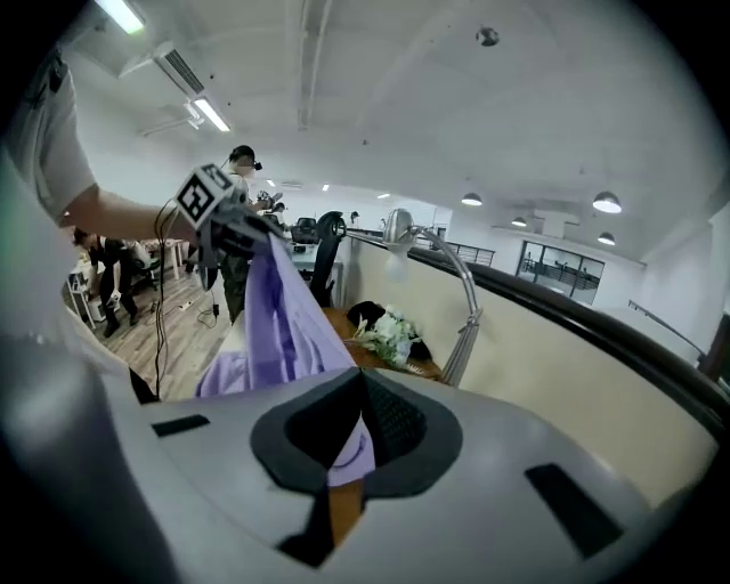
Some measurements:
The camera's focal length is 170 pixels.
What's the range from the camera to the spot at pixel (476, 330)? 21.6 centimeters
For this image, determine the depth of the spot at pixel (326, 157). 350.9 centimeters
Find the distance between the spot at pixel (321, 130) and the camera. 280.5 centimeters
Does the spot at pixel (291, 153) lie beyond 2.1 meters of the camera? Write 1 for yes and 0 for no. 1
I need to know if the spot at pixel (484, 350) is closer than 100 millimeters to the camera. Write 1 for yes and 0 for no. 0
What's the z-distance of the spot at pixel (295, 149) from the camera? 319.8 centimeters
